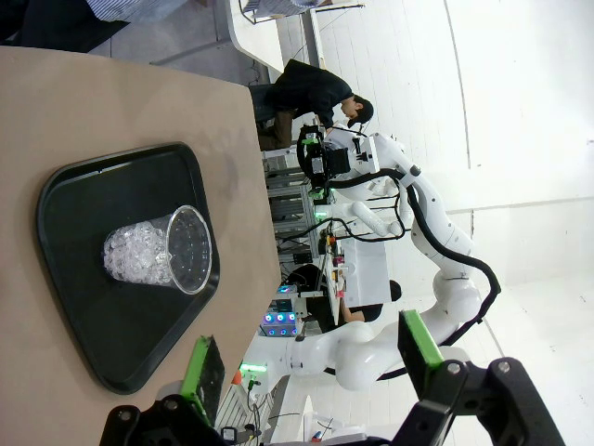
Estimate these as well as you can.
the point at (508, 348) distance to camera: 297.0 centimetres.
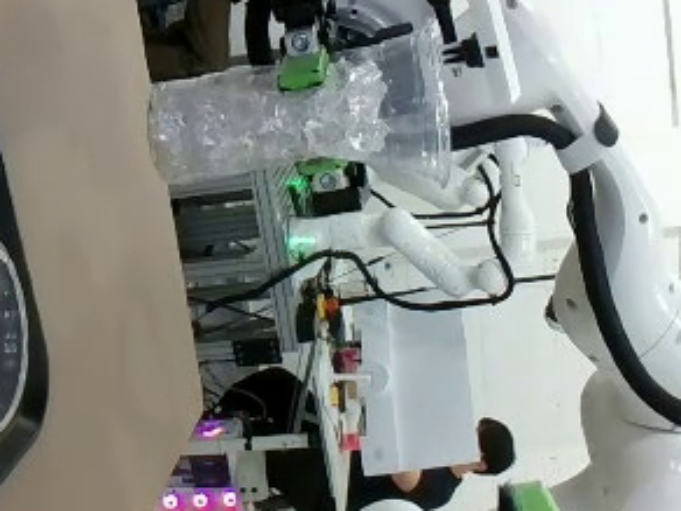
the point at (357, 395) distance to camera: 288.2 centimetres.
